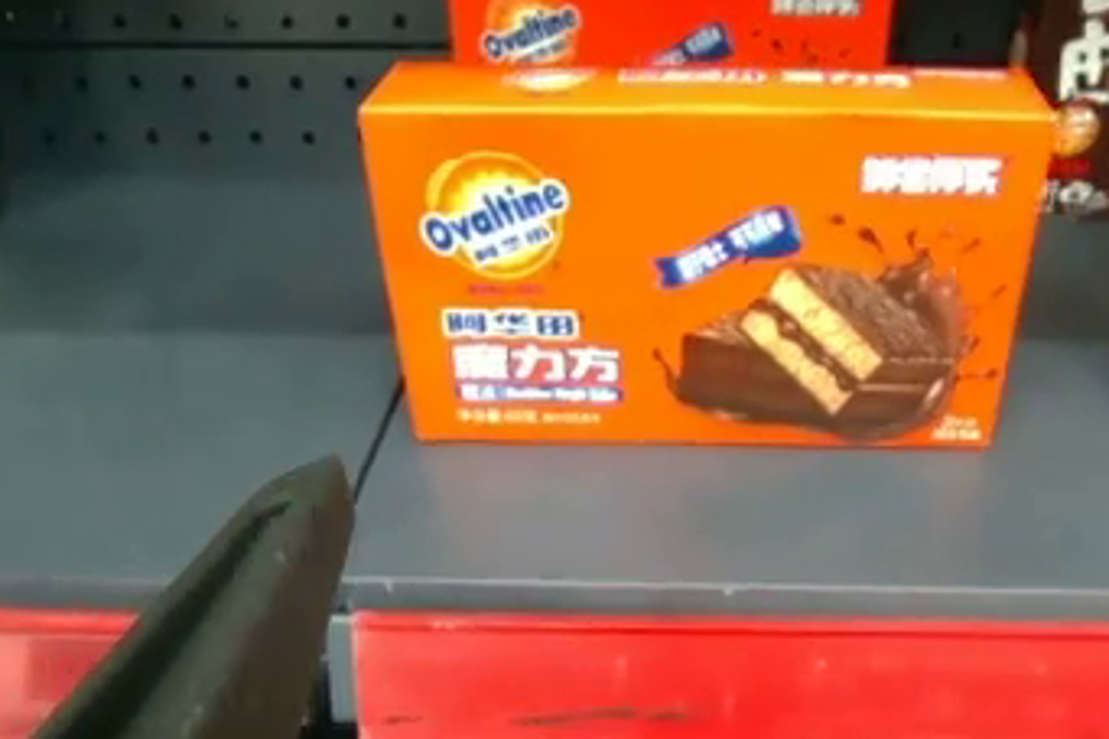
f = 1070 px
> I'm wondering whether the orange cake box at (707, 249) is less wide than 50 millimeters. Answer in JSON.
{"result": false}
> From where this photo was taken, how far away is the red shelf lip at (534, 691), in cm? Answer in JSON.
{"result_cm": 26.5}
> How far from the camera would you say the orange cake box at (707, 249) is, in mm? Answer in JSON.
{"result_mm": 271}
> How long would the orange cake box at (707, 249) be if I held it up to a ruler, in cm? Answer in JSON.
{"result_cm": 16.7}
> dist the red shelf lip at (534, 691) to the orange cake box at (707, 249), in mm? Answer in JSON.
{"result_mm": 119}
